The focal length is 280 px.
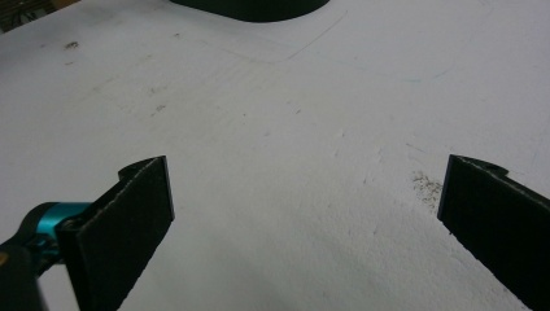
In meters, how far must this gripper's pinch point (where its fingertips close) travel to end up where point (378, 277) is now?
0.07

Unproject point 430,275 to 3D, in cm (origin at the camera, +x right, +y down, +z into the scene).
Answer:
(7.5, 5.9, 13.6)

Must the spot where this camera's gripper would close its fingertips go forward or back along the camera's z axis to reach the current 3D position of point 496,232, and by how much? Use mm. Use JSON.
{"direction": "back", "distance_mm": 40}

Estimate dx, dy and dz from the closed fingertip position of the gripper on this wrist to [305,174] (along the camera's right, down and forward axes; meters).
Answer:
(0.011, 0.006, 0.073)

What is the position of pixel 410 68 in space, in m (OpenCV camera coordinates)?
(0.117, -0.075, 0.241)

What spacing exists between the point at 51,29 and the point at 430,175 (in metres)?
0.56

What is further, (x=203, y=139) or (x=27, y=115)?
(x=27, y=115)

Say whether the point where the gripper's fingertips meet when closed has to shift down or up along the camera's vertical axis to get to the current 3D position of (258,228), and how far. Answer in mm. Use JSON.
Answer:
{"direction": "down", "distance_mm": 37}

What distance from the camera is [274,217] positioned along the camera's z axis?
169mm

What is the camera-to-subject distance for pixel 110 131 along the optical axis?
0.806 ft

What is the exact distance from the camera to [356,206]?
0.543ft

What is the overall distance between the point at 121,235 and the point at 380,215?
135mm

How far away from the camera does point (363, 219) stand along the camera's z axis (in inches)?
6.28

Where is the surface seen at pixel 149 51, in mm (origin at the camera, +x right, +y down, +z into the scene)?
(-148, -124, 334)

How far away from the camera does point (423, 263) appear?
0.459ft

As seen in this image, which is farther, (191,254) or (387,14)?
(387,14)

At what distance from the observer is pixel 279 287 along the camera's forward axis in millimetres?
143

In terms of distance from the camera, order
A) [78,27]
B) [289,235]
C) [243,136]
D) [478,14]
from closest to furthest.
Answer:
[289,235] → [243,136] → [478,14] → [78,27]

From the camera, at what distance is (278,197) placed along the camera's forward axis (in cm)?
17.7

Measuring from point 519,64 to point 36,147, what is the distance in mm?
412

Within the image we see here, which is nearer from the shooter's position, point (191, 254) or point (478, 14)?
point (191, 254)

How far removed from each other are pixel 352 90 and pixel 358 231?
0.412ft

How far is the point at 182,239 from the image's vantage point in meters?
0.17

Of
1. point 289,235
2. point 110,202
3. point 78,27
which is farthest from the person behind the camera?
point 78,27

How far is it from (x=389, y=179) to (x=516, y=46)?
18.6 cm

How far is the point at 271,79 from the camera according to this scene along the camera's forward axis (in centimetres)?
26.0

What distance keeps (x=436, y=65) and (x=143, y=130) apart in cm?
25.6
